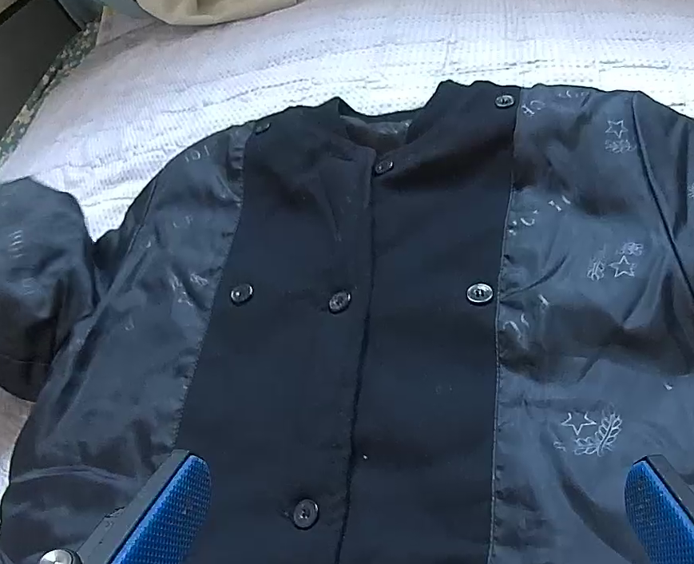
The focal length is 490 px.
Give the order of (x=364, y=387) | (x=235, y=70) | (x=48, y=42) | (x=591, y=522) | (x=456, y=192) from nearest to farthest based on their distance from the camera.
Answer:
(x=591, y=522), (x=364, y=387), (x=456, y=192), (x=235, y=70), (x=48, y=42)

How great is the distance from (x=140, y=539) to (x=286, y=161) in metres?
0.315

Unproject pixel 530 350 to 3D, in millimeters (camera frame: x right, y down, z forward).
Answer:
(90, 33, 230)

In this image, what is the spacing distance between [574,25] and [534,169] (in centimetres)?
27.7

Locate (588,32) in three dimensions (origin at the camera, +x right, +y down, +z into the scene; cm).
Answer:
(24.3, -27.0, 42.5)

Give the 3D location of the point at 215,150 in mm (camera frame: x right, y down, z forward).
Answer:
(-116, -114, 408)

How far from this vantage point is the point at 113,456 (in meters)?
0.256

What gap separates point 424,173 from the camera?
33.3 cm

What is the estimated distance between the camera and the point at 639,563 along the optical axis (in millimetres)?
142

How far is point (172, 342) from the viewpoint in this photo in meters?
0.300

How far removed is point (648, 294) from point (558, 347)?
0.055 metres

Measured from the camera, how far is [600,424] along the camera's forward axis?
0.190m

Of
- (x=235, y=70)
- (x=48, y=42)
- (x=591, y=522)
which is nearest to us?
(x=591, y=522)

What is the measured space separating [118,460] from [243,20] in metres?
0.678

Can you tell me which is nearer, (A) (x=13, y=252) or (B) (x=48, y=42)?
(A) (x=13, y=252)

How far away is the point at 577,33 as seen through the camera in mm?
427

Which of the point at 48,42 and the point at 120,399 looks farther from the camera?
the point at 48,42

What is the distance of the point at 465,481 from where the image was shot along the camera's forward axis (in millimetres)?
200

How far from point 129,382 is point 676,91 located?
0.475m

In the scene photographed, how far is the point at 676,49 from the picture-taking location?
0.369 meters

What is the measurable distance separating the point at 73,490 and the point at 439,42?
0.517m

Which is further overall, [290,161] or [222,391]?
[290,161]

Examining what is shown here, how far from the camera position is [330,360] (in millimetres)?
267
